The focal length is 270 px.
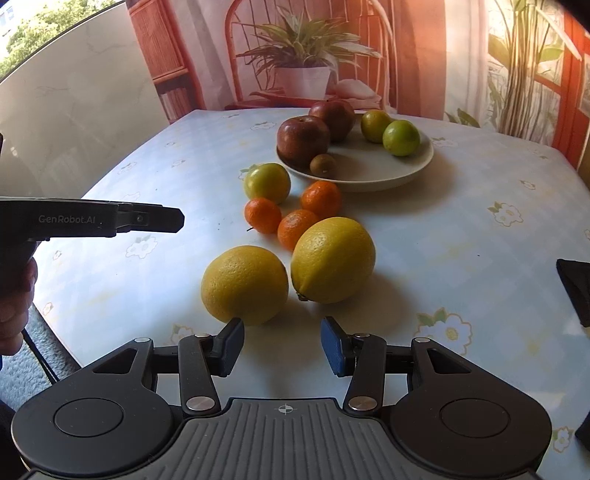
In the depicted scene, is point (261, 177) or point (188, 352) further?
point (261, 177)

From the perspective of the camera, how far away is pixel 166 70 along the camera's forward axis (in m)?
0.666

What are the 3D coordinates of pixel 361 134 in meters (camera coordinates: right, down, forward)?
(0.117, -0.179, 0.365)

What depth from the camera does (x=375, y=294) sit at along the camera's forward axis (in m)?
0.206

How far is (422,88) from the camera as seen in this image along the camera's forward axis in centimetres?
46.2

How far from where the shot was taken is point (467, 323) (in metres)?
0.171

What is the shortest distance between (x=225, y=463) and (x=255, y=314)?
112 millimetres

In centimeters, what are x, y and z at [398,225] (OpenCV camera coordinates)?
(11.2, -3.0, 24.6)

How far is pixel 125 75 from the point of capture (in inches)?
30.71

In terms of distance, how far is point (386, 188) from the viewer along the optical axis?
259 mm

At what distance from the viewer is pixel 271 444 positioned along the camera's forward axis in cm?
4.6

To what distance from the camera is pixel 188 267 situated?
26.1 cm

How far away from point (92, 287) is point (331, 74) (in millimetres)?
612

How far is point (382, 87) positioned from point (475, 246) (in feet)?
1.520

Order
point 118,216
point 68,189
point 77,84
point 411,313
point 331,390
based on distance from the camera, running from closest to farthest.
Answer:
point 118,216, point 331,390, point 411,313, point 77,84, point 68,189

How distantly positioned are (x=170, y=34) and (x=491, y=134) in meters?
0.839

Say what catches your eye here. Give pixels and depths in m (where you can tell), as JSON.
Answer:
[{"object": "little brown fruit", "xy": [323, 164], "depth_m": 0.292}, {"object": "beige plate", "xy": [372, 173]}, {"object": "green apple", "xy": [267, 182], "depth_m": 0.267}]

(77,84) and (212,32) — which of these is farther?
(77,84)
